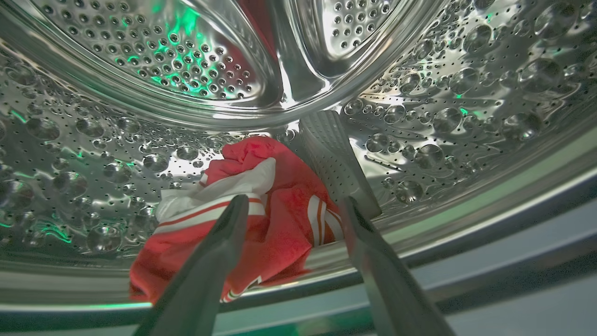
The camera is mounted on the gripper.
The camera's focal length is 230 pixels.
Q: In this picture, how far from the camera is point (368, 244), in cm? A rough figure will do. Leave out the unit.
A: 7
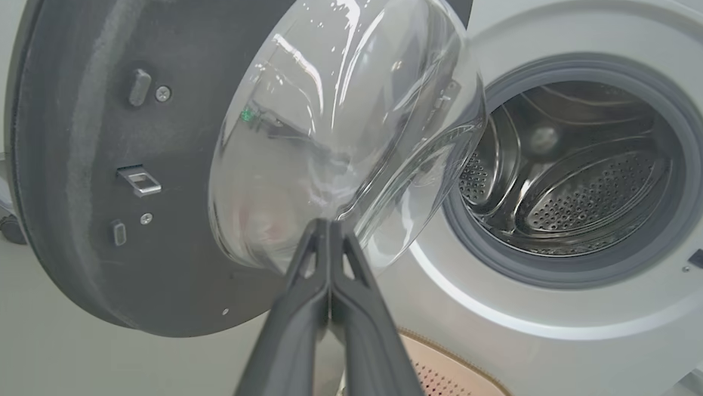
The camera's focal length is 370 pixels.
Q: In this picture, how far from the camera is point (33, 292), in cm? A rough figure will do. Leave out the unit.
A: 57
